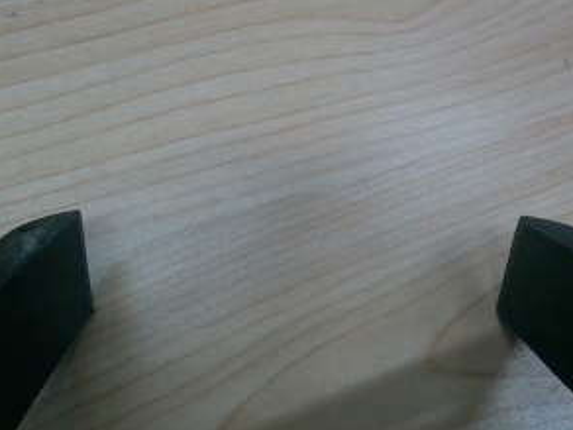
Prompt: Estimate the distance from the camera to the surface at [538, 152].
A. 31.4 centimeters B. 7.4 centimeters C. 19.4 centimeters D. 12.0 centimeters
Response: D

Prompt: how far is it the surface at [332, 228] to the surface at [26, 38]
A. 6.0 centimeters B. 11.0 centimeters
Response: B

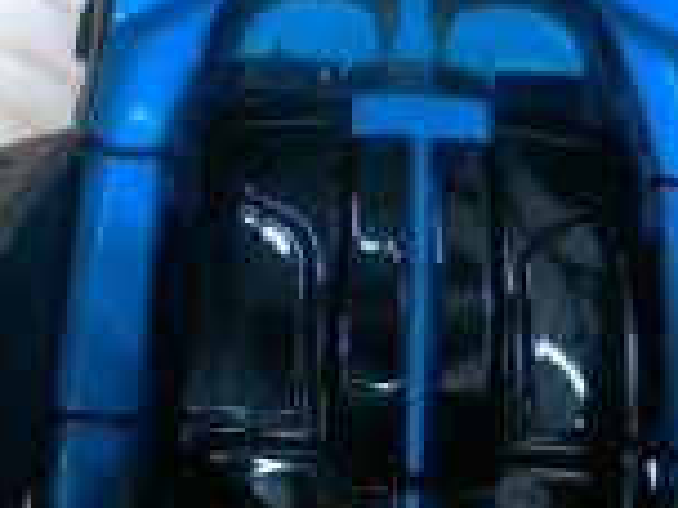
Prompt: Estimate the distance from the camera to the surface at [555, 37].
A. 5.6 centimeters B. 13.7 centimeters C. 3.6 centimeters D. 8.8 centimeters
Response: D

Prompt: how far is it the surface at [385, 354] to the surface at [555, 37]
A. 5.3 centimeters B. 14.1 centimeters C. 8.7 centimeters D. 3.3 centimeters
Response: D

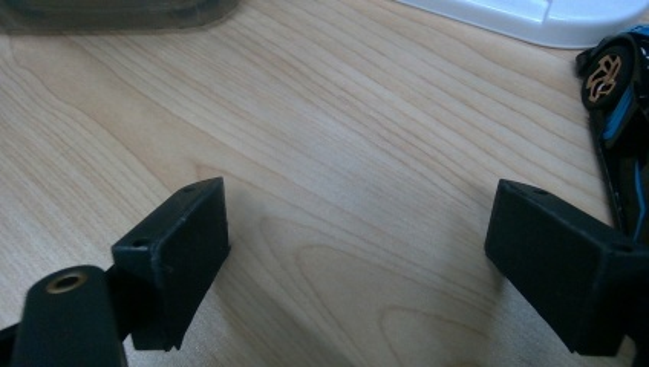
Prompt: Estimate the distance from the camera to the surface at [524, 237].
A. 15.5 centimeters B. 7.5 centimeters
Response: B

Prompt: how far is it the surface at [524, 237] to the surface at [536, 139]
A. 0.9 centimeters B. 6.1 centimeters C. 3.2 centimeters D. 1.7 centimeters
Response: B

